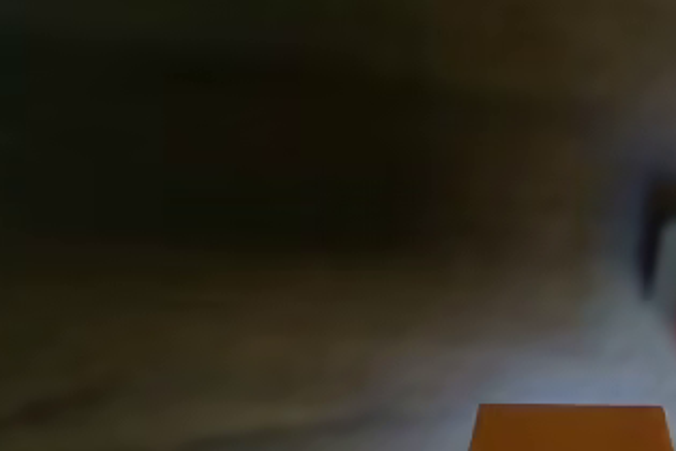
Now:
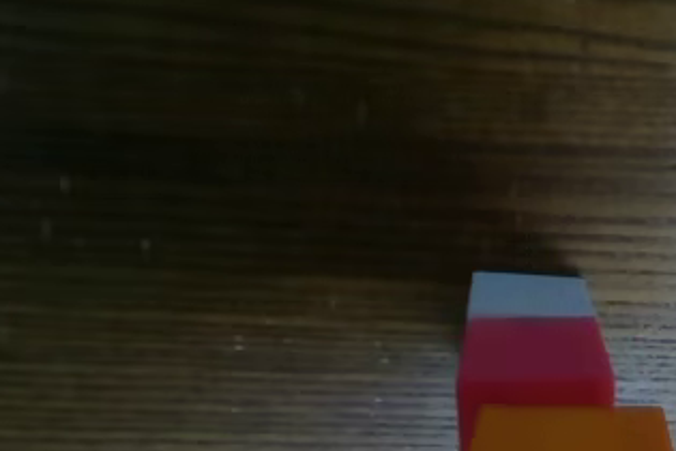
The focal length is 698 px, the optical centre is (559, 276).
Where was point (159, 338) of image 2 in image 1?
[405, 254]
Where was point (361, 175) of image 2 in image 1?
[593, 134]
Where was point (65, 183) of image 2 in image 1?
[357, 117]
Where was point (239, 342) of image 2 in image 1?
[469, 265]
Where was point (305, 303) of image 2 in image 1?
[530, 237]
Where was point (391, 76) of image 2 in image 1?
[628, 59]
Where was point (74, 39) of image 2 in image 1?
[390, 4]
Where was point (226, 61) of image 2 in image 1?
[504, 33]
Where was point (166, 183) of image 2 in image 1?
[437, 125]
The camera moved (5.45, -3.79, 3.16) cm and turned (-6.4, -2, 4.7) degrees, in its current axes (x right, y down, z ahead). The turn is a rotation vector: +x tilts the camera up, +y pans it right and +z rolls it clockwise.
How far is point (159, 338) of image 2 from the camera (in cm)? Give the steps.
In image 1: (405, 254)
Lens distortion: small
With the camera's turn undone = (405, 254) rotated by (6.4, 2, -4.7) degrees = (425, 188)
Parallax in x = 425 - 159 = 266 px
Pixels from centre = 425 - 559 = -134 px
Depth = (focal length · move right - pixels from centre · move ahead) / parallax = (698 · 5.45 - (-134) · 3.16) / 266 = (3804.1 - (-423.44)) / 266 = 4227.54 / 266 = 15.9 cm
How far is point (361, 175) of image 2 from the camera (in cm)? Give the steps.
In image 1: (593, 134)
Lens distortion: small
With the camera's turn undone = (593, 134) rotated by (6.4, 2, -4.7) degrees = (603, 47)
Parallax in x = 603 - 361 = 242 px
Pixels from centre = 603 - 559 = 44 px
Depth = (focal length · move right - pixels from centre · move ahead) / parallax = (698 · 5.45 - 44 · 3.16) / 242 = (3804.1 - 139.04) / 242 = 3665.06 / 242 = 15.1 cm
